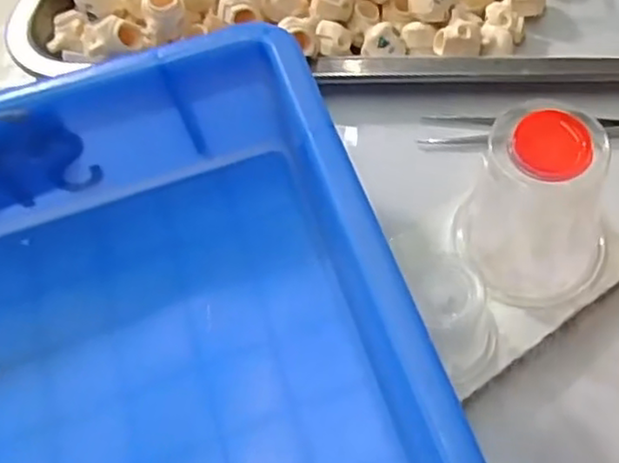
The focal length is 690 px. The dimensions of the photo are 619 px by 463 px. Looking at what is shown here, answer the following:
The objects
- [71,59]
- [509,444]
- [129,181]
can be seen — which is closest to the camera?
[509,444]

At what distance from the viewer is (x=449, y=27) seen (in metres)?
0.308

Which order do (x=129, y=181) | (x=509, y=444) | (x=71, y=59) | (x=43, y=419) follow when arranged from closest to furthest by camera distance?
(x=509, y=444) < (x=43, y=419) < (x=129, y=181) < (x=71, y=59)

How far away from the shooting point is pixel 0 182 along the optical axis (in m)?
0.288

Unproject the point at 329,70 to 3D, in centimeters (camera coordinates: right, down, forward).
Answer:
(1.0, -7.5, 31.8)

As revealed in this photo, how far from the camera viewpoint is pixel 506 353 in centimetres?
24.0

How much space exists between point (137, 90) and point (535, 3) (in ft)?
0.645

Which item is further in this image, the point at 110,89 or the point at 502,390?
the point at 110,89

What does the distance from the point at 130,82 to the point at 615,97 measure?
0.213m

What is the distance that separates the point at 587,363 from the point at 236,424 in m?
0.127

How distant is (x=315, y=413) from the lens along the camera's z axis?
247 millimetres

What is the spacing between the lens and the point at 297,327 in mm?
264

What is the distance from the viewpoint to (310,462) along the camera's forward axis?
0.239 meters

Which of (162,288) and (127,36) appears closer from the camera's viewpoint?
(162,288)

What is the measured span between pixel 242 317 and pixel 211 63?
9.7 cm

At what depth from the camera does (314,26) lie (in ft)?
1.043

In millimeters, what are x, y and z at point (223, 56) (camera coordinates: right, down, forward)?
(-31, -67, 266)

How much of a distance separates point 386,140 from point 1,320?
168mm

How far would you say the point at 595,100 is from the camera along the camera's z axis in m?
0.302

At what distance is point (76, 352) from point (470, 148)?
0.581ft

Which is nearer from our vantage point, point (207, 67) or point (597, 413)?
point (597, 413)

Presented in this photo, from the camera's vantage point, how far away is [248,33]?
0.869ft

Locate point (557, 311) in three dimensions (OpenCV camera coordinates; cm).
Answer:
(9.2, 3.0, 24.5)
